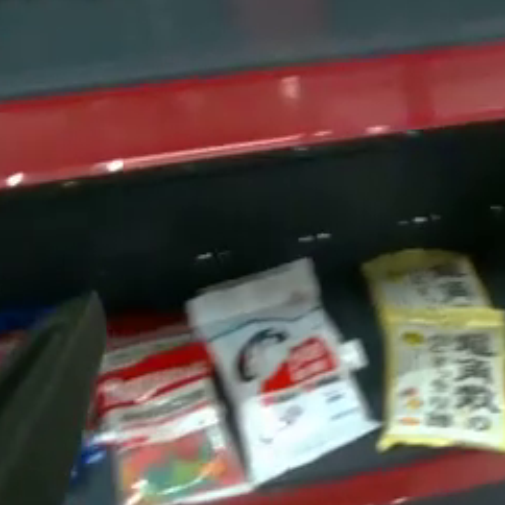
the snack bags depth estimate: 70 cm
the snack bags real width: 13 cm
